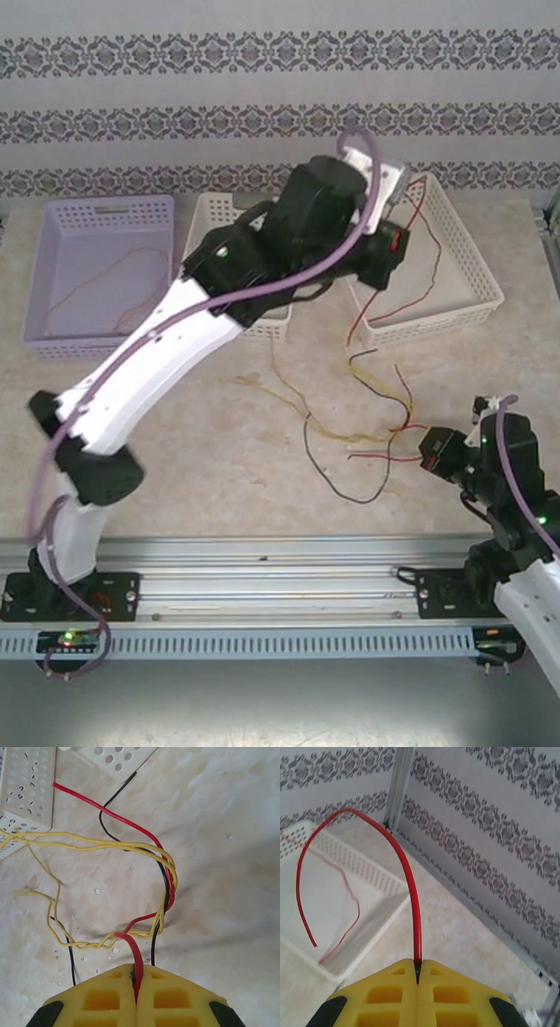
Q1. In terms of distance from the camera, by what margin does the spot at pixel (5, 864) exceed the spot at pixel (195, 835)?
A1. about 24.0 cm

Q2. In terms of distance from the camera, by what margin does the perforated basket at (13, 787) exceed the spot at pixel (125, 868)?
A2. about 6.4 cm

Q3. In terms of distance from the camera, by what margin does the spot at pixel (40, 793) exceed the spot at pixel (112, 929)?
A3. about 11.0 cm

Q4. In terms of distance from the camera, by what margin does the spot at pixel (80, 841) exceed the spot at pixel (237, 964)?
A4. about 14.3 cm

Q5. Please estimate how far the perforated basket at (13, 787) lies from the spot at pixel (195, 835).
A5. about 26.4 cm

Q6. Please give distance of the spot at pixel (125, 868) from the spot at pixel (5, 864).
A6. about 31.7 cm

